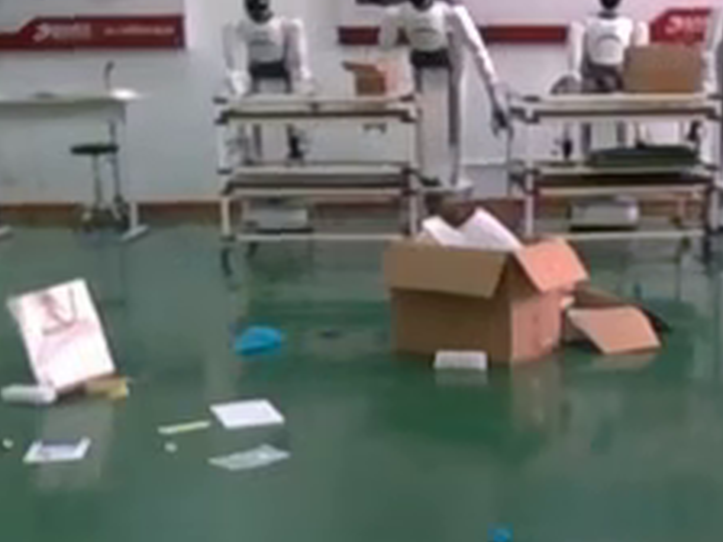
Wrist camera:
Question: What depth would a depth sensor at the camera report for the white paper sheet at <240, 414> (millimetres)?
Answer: roughly 4190 millimeters

